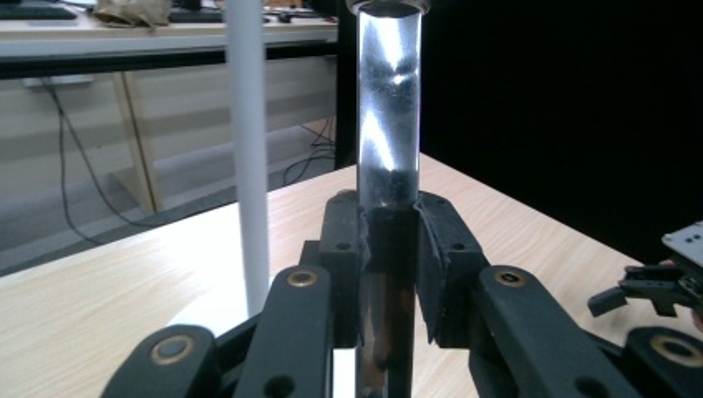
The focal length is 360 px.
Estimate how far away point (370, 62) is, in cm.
9.1
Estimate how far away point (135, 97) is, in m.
1.289
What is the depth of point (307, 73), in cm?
185.5
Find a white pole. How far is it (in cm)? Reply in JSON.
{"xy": [252, 251], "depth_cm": 25.3}
